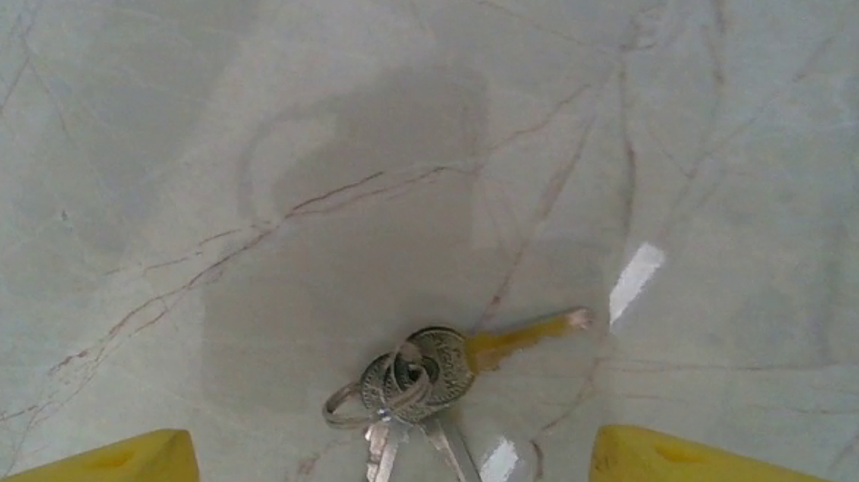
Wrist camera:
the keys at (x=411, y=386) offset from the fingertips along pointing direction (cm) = 2.0
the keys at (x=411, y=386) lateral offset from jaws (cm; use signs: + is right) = 0.4
